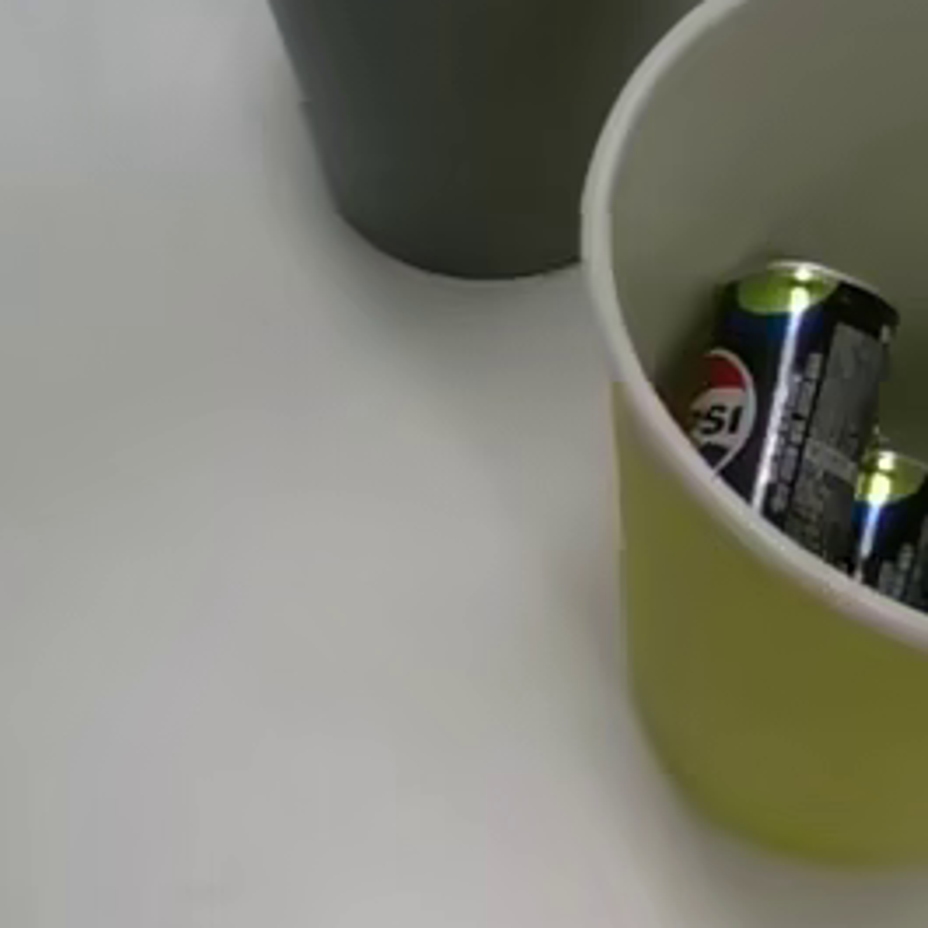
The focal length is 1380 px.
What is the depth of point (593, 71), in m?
0.468
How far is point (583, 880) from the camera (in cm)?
45.4
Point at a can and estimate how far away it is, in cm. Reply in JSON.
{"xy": [782, 383], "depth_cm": 38.6}
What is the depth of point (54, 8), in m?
0.653
